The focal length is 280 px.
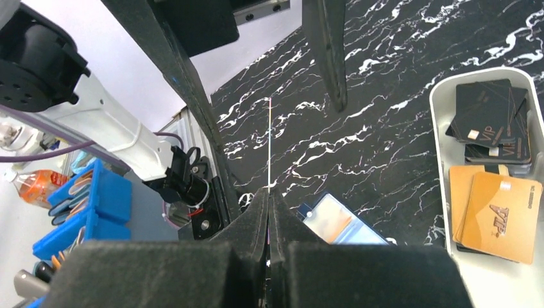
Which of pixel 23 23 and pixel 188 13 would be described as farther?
pixel 23 23

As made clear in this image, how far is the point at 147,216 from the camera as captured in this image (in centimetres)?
67.6

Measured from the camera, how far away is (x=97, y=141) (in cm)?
39.9

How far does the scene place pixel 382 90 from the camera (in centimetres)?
50.4

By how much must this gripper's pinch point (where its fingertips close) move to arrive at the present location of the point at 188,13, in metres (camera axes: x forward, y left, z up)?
(0.010, 0.041, 0.100)

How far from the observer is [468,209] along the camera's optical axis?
300 millimetres

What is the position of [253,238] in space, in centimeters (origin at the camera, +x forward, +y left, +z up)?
(8.0, 0.6, -2.3)

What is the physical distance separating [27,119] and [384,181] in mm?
673

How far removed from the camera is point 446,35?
0.488 metres

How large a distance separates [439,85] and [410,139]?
97 millimetres

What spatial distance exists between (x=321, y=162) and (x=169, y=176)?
0.271m

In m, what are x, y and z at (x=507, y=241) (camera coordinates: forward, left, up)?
(0.272, -0.232, -0.084)

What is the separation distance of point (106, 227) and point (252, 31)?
585mm

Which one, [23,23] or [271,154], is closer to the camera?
[23,23]

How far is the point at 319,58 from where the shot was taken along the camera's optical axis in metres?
0.170

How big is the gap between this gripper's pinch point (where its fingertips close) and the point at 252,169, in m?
0.425

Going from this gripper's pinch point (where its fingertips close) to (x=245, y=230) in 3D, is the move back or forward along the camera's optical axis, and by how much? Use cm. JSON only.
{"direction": "back", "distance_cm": 6.3}

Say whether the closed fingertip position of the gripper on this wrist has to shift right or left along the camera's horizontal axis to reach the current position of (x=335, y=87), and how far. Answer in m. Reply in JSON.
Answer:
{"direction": "right", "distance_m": 0.045}

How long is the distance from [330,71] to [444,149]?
30.6cm

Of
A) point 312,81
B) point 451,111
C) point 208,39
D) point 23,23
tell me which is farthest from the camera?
point 312,81

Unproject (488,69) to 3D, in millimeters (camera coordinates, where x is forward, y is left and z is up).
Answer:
(344, -270, 109)

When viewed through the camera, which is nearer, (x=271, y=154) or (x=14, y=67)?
(x=14, y=67)

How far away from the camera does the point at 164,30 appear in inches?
5.41

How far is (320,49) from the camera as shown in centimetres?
16.4

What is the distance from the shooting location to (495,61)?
424 mm

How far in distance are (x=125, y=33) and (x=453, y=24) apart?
2.188 feet

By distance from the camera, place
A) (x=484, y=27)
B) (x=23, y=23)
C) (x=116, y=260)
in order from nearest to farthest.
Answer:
(x=116, y=260) → (x=23, y=23) → (x=484, y=27)
